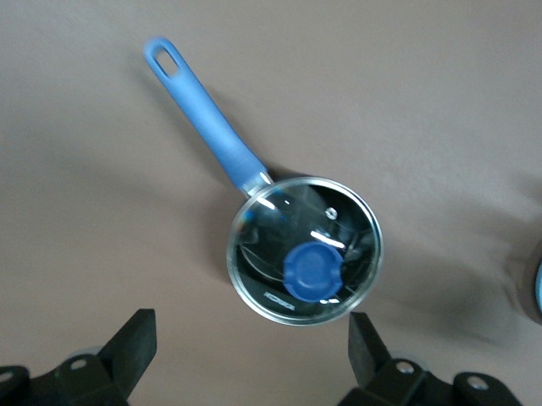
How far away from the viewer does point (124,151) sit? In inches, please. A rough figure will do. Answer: around 16 in
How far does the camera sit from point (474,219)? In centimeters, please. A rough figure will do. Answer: around 46 cm
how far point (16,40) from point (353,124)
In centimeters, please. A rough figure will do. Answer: around 40 cm
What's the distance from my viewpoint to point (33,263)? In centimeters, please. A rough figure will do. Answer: around 42 cm
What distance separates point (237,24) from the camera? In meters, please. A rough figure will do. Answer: around 0.38 m
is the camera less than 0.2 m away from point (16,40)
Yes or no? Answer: no
